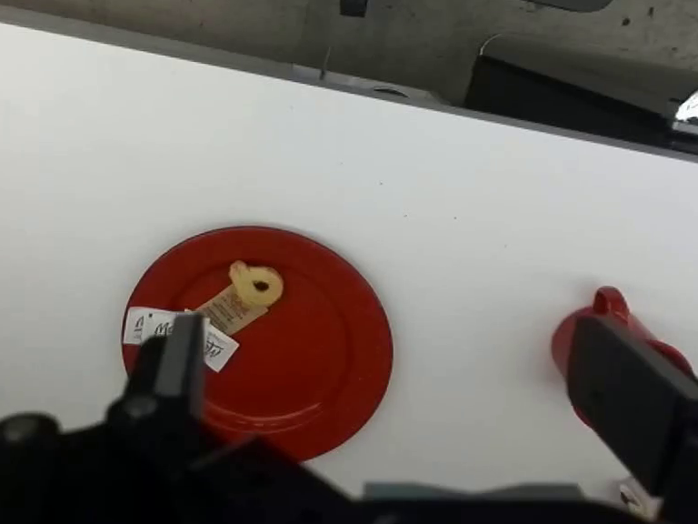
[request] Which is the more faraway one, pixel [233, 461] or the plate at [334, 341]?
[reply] the plate at [334, 341]
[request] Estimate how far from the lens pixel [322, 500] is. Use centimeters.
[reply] 8.8cm
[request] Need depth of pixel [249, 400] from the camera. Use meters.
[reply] 0.674m
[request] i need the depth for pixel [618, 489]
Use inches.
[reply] 28.1in
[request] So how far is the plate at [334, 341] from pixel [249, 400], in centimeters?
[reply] 11.2cm
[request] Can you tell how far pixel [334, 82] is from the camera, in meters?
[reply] 0.584m
